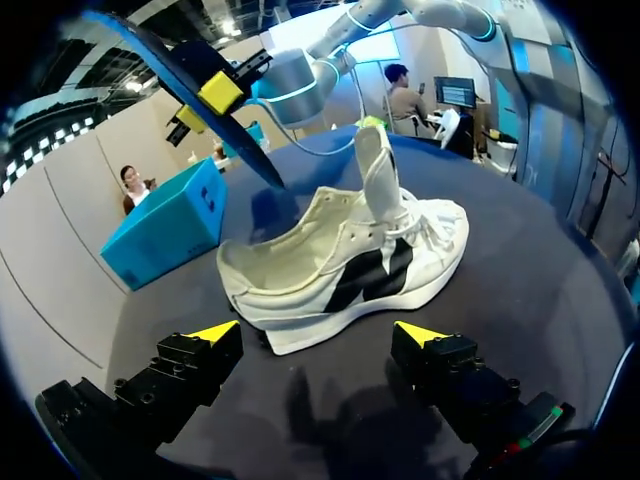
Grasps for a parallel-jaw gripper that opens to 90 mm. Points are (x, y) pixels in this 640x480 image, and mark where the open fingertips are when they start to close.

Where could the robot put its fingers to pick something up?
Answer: [[352, 177], [417, 158]]

